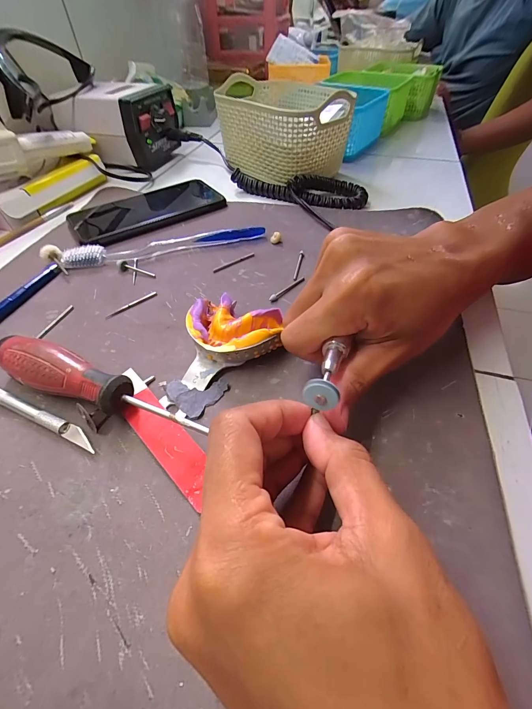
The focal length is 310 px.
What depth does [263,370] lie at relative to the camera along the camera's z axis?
0.685ft

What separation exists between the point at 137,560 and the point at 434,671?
0.390 ft

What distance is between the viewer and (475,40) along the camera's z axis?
828 millimetres

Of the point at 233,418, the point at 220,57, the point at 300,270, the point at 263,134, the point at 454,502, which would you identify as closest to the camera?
the point at 233,418

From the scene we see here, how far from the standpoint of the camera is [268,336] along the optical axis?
0.646ft

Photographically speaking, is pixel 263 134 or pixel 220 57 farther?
pixel 220 57

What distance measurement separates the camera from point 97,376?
0.18m

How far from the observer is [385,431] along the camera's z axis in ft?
0.59

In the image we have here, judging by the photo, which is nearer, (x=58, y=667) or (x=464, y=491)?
(x=58, y=667)

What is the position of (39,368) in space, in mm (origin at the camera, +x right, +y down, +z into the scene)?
(-129, 8, 179)

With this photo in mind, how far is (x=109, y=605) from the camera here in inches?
5.07

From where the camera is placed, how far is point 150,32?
2.005ft

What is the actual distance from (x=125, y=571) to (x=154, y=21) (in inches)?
34.24

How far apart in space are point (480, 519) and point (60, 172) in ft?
1.65

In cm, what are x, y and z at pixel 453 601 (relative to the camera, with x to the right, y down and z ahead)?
(5.1, 6.7, 8.5)

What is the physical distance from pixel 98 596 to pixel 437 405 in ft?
0.64

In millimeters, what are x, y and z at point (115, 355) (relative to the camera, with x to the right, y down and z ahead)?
(-105, 1, 219)

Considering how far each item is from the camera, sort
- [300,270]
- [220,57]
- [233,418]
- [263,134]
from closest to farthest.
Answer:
[233,418], [300,270], [263,134], [220,57]

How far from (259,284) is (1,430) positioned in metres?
0.20

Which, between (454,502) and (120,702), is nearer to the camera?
(120,702)

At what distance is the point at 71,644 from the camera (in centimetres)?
12.2

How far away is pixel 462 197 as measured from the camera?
1.653 feet

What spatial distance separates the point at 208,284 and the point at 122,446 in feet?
0.49
